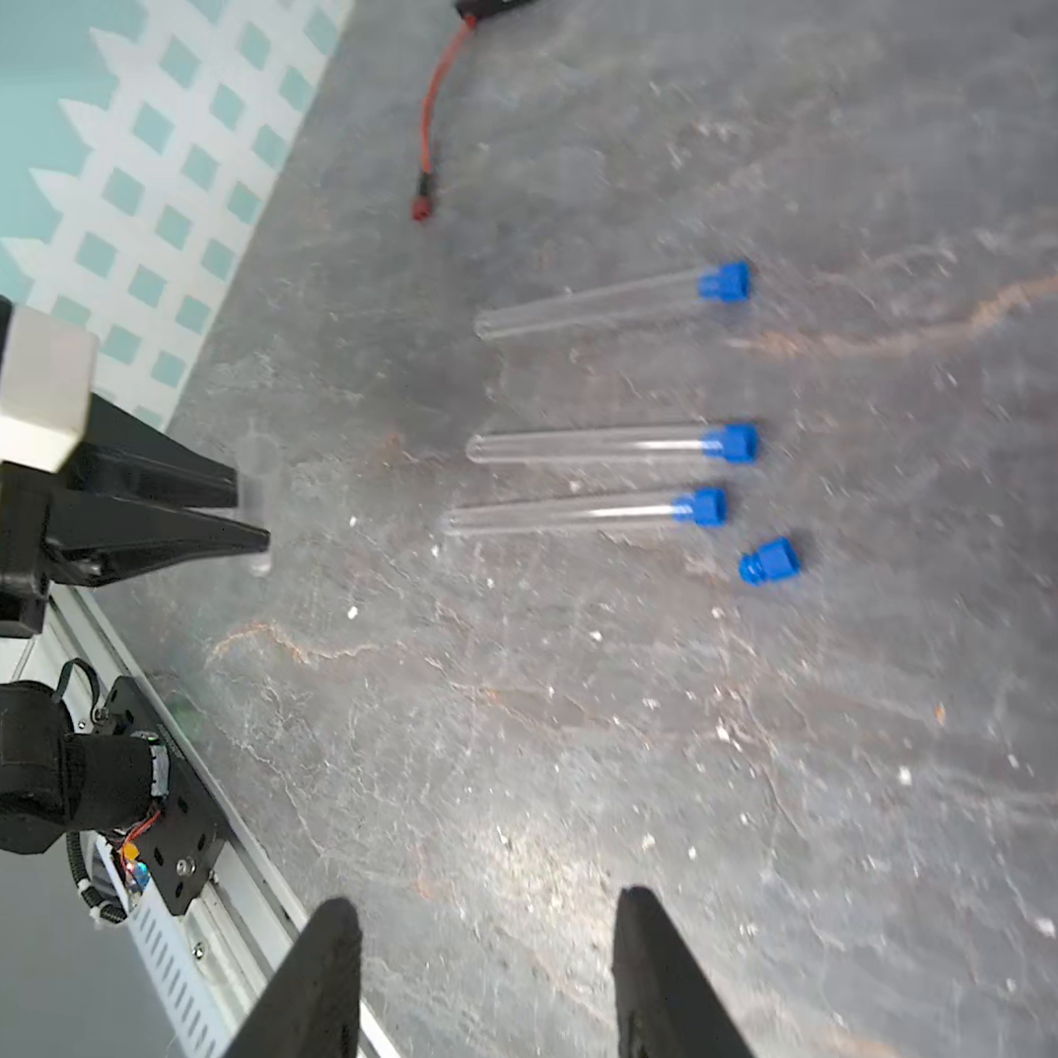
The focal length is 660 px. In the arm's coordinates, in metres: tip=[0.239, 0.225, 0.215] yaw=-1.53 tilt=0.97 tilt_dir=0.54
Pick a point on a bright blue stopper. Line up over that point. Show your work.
Bright blue stopper: at (699, 507)
Where the gripper would land: (786, 877)
Error right in the image ≈ -0.013 m
Error up in the image ≈ 0.142 m
Image right, in the arm's axes = (cos(yaw), sin(yaw)) = (cos(-1.53), sin(-1.53)) = (0.041, -0.999)
Image up, in the arm's axes = (-sin(yaw), cos(yaw)) = (0.999, 0.041)
Move = error right × image right + error up × image up = -0.013 × (0.041, -0.999) + 0.142 × (0.999, 0.041) = (0.141, 0.019) m
Goal = tip + move = (0.239, 0.225) + (0.141, 0.019) = (0.380, 0.244) m
Distance to move = √(0.141² + 0.019²) = 0.142 m
Lined up before the move (within 0.02 m)? 0.142 ≥ 0.02, so no
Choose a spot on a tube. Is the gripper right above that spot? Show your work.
Tube: at (712, 285)
Where the gripper would land: (786, 877)
Error right in the image ≈ 0.004 m
Error up in the image ≈ 0.246 m
Image right, in the arm's axes = (cos(yaw), sin(yaw)) = (cos(-1.53), sin(-1.53)) = (0.041, -0.999)
Image up, in the arm's axes = (-sin(yaw), cos(yaw)) = (0.999, 0.041)
Move = error right × image right + error up × image up = 0.004 × (0.041, -0.999) + 0.246 × (0.999, 0.041) = (0.246, 0.006) m
Goal = tip + move = (0.239, 0.225) + (0.246, 0.006) = (0.485, 0.231) m
Distance to move = √(0.246² + 0.006²) = 0.246 m
Lined up (within 0.02 m)? 0.246 ≥ 0.02, so no
